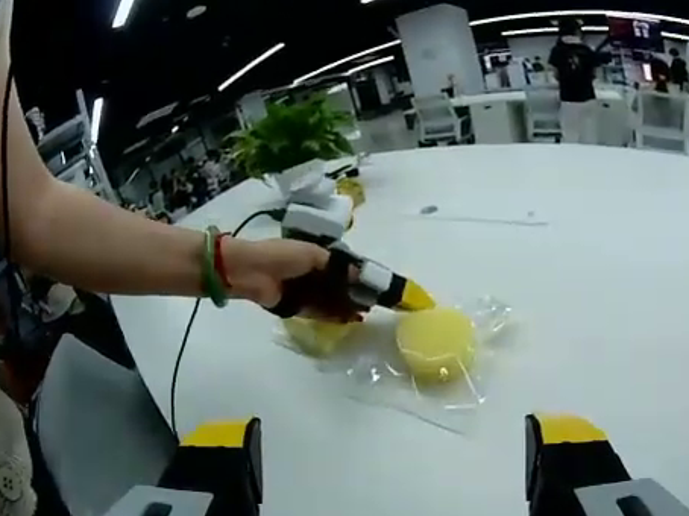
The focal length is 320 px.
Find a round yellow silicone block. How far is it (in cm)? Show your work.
Pixel: (436, 339)
Edge pixels: (402, 352), (473, 339)
Apparent size = sqrt((473 - 402)^2 + (352 - 339)^2) = 72 px
Actual size ≈ 6.9 cm
Depth = focal length * actual size / apparent size = 320 * 6.9 / 72 = 30.7 cm
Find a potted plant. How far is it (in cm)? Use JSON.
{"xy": [284, 149], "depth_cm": 81.0}
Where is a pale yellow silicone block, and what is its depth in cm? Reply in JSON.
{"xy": [317, 337], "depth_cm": 36.5}
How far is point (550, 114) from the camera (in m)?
2.56
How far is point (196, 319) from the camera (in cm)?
54.2
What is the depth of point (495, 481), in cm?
20.4
